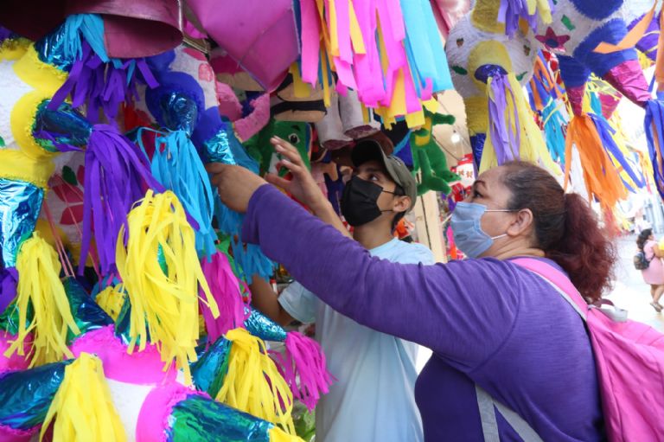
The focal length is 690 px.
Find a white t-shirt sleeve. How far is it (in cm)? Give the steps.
Location: (299, 303)
Endpoints: (285, 288), (315, 320)
Apparent size = √((315 − 285)² + (320 − 288)²) = 44 px
Actual size ≈ 12.0 cm
Distance from the camera = focal length × actual size / apparent size = 690 × 12.0 / 44 = 188.2 cm
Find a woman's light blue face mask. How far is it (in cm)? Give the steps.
Location: (472, 228)
Endpoints: (469, 202), (475, 257)
Apparent size = √((475 − 469)² + (257 − 202)²) = 55 px
Actual size ≈ 12.9 cm
Distance from the camera = focal length × actual size / apparent size = 690 × 12.9 / 55 = 161.8 cm
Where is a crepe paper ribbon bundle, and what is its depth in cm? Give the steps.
Location: (159, 284)
Endpoints: (150, 190), (187, 381)
Apparent size = √((187 − 150)² + (381 − 190)²) = 195 px
Actual size ≈ 31.3 cm
Distance from the camera = focal length × actual size / apparent size = 690 × 31.3 / 195 = 110.8 cm
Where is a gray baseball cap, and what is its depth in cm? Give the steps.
Location: (389, 164)
Endpoints: (357, 143), (417, 191)
Apparent size = √((417 − 357)² + (191 − 143)²) = 77 px
Actual size ≈ 21.7 cm
Distance from the camera = focal length × actual size / apparent size = 690 × 21.7 / 77 = 194.5 cm
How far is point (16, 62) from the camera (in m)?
1.201
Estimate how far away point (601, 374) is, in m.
1.271
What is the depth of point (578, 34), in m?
1.848
